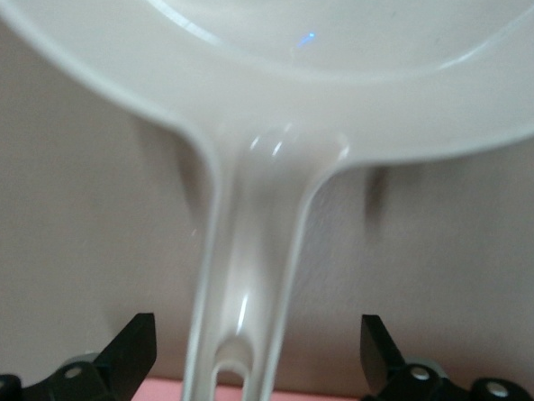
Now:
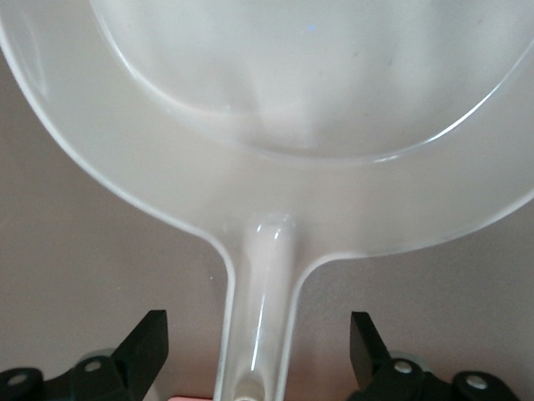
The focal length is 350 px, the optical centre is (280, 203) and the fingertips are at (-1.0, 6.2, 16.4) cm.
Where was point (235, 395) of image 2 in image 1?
[216, 359]
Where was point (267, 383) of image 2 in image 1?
[258, 350]
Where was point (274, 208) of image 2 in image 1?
[275, 116]
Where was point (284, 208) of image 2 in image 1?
[286, 116]
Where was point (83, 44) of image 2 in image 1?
out of view
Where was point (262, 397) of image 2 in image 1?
[250, 366]
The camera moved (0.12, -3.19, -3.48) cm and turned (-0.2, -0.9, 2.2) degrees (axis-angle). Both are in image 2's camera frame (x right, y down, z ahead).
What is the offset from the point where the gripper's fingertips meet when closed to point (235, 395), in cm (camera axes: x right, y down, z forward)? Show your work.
In image 1: (216, 359)
Lens distortion: small
Corrected for the turn = (216, 359) rotated by (0.2, 0.9, -2.2) degrees = (228, 359)
Parallax in y = 359 - 395 = -36 px
Pixels from centre = 359 - 203 = 156 px
Depth = (focal length · move down - pixels from centre · move ahead) / parallax = (350 · (-3.19) - 156 · (-3.48)) / (-36) = (-1116.5 - (-542.88)) / (-36) = -573.62 / (-36) = 15.9 cm
Right of the camera = (x - centre x) · depth / focal length = (235 - 280) · 15.9 / 350 = -2.0 cm
Down from the camera = (y - centre y) · depth / focal length = (395 - 203) · 15.9 / 350 = 8.7 cm
Offset = (right, down, depth) - fingertips = (-2.0, 8.7, 15.9) - (-1.0, 6.2, 16.4) = (-1.0, 2.5, -0.5) cm
Is that point where the fingertips would close? no
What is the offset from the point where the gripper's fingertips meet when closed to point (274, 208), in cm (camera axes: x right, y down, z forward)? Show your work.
In image 1: (275, 116)
Lens distortion: small
Corrected for the turn = (275, 116) rotated by (0.2, 0.9, -2.2) degrees = (277, 115)
Parallax in y = 115 - 208 = -93 px
Pixels from centre = 115 - 203 = -88 px
Depth = (focal length · move down - pixels from centre · move ahead) / parallax = (350 · (-3.19) - (-88) · (-3.48)) / (-93) = (-1116.5 - 306.24) / (-93) = -1422.74 / (-93) = 15.3 cm
Right of the camera = (x - centre x) · depth / focal length = (274 - 280) · 15.3 / 350 = -0.3 cm
Down from the camera = (y - centre y) · depth / focal length = (208 - 203) · 15.3 / 350 = 0.2 cm
Offset = (right, down, depth) - fingertips = (-0.3, 0.2, 15.3) - (-1.0, 6.2, 16.4) = (0.7, -6.0, -1.1) cm
Is that point where the fingertips would close? no
